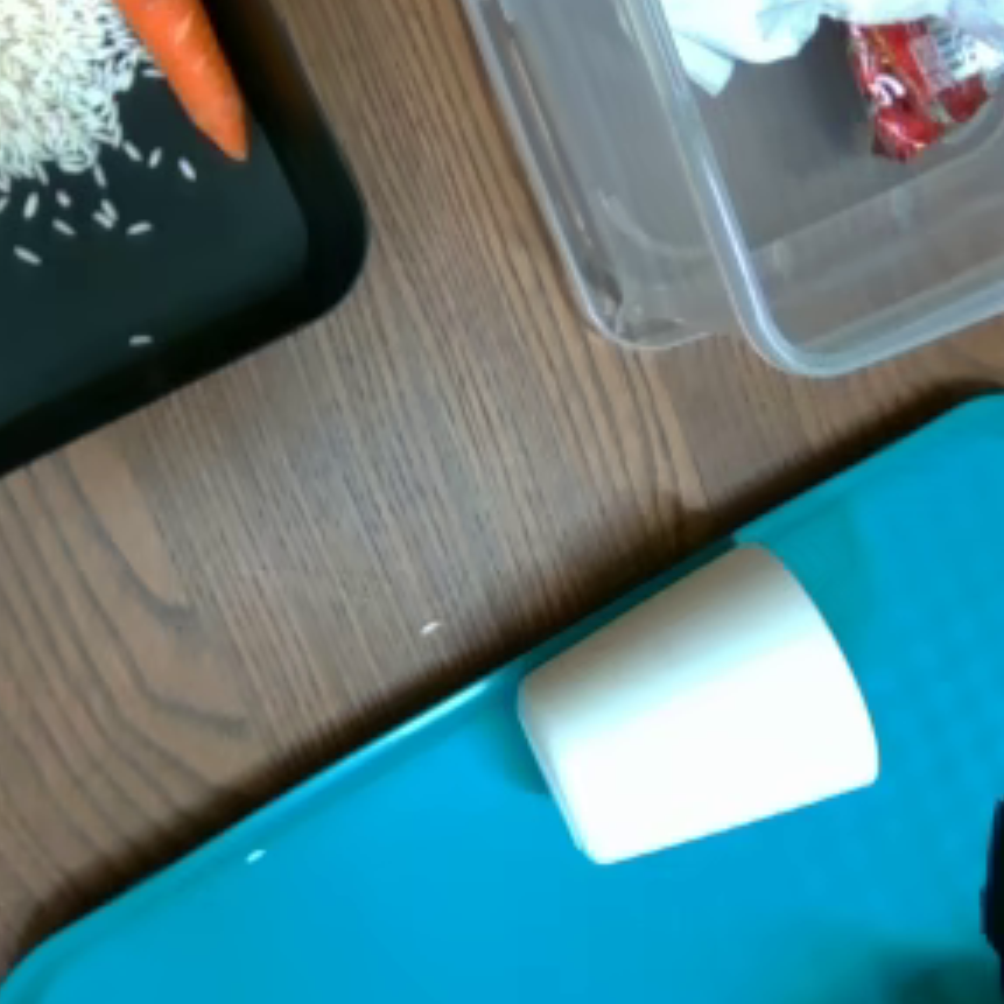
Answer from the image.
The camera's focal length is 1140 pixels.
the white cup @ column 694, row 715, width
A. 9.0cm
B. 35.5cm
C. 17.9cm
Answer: A
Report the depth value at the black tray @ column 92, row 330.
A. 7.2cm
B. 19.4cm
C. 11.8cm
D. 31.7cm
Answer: D
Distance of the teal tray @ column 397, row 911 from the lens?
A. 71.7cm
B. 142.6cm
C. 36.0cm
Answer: C
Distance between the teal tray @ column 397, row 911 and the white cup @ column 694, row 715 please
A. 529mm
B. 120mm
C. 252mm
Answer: B
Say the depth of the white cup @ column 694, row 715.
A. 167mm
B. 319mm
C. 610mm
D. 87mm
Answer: B
